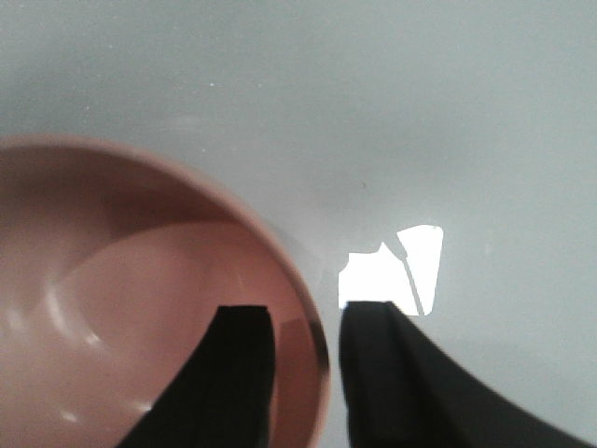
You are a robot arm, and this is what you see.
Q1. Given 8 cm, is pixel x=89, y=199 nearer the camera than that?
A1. No.

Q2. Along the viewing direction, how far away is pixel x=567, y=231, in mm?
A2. I'd say 179 mm.

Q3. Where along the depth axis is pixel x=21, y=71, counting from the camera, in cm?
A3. Pixel x=21, y=71 sits about 17.3 cm away.

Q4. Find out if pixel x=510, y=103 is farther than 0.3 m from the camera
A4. No.

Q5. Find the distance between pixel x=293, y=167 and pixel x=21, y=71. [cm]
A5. Close to 10.7 cm.

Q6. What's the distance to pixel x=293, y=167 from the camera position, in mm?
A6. I'd estimate 177 mm.

